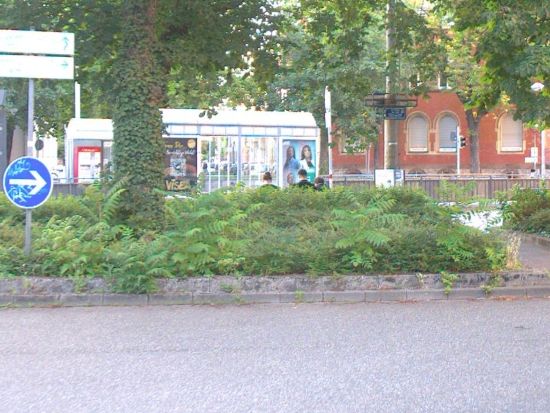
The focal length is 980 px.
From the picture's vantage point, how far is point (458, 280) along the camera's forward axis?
11.9 m

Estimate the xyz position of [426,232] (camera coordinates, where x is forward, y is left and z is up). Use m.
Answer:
(12.43, -1.92, -0.30)

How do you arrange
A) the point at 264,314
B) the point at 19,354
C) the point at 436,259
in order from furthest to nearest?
the point at 436,259 > the point at 264,314 > the point at 19,354

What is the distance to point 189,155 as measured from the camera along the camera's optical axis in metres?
28.3

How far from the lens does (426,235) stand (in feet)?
40.7

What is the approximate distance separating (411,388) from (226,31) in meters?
9.28

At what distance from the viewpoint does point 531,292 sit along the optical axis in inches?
470

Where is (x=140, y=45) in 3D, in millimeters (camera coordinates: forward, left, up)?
(13551, 1859, 2116)

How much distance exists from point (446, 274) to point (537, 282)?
1199 millimetres

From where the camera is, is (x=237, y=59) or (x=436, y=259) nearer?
(x=436, y=259)

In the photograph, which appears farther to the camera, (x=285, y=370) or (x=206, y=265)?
(x=206, y=265)

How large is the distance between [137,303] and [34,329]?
1944 mm

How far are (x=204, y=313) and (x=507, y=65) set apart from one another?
670 centimetres

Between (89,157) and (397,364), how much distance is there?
98.5ft

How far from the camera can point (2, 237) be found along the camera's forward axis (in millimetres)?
12749

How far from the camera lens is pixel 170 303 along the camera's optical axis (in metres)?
11.3

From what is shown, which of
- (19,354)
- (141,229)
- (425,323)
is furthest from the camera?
(141,229)

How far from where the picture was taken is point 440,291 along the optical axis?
38.4 feet

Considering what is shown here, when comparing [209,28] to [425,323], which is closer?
[425,323]

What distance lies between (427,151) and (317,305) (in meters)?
56.4

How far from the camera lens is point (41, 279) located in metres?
11.5

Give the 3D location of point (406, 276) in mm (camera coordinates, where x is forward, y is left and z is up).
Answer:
(11879, -1590, -800)

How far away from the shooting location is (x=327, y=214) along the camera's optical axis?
46.0 feet
